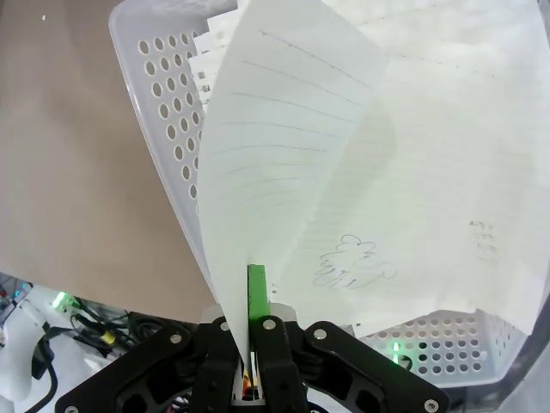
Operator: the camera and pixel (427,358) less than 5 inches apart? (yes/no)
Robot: No.
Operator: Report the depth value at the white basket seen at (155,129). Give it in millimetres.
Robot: 148
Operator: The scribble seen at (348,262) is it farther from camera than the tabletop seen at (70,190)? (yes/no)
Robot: No.
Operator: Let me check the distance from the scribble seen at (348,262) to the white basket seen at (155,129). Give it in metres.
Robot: 0.151
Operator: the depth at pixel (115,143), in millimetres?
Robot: 247
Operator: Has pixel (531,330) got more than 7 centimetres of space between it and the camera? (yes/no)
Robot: Yes.
